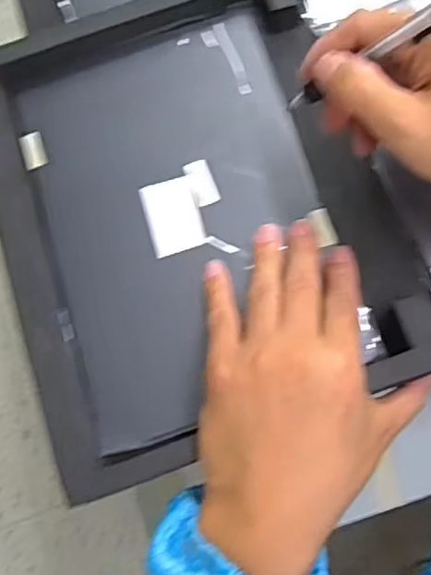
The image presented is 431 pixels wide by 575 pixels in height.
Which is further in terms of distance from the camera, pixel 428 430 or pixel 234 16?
pixel 428 430

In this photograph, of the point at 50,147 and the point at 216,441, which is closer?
the point at 216,441

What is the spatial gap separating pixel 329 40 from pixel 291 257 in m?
0.120

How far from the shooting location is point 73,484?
34.4 centimetres

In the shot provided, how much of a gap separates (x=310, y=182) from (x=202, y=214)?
0.234 feet

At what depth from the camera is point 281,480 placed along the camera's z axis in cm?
29.4

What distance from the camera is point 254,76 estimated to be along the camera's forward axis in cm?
40.0

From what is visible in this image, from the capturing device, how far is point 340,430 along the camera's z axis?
0.976 feet

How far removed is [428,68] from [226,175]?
14.8 cm

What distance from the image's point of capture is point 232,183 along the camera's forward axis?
1.264 feet

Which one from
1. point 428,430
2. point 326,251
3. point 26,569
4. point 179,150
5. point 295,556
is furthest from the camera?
point 26,569

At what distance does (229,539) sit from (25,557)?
3.035 ft

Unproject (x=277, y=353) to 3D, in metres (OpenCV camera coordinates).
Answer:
(0.032, 0.033, 0.305)

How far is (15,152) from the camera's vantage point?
408 millimetres

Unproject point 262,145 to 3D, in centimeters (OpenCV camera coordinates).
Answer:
(3.1, -9.2, 38.8)

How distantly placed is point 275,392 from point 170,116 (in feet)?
0.671

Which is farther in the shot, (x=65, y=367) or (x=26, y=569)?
(x=26, y=569)

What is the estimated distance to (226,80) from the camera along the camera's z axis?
0.403 meters

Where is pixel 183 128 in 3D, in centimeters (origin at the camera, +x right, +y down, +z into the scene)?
(-2.0, -10.4, 40.2)

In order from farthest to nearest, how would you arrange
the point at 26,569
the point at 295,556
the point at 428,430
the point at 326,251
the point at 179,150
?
the point at 26,569 > the point at 428,430 > the point at 179,150 > the point at 326,251 > the point at 295,556

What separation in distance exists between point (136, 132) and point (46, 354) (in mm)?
153

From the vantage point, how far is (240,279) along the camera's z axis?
0.361 m

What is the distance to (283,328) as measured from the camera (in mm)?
318
